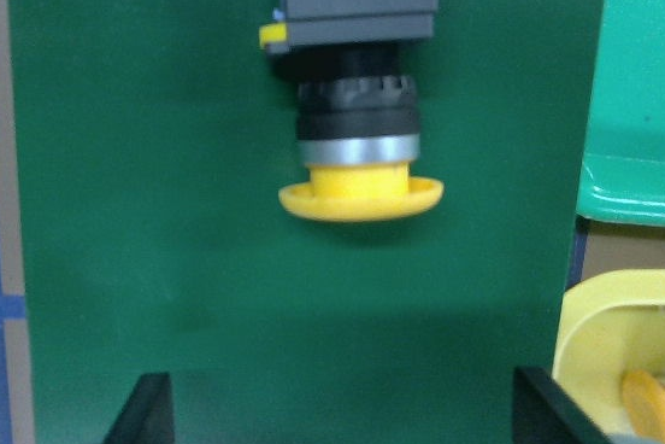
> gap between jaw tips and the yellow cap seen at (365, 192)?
Around 6.5 cm to the yellow cap seen at (365, 192).
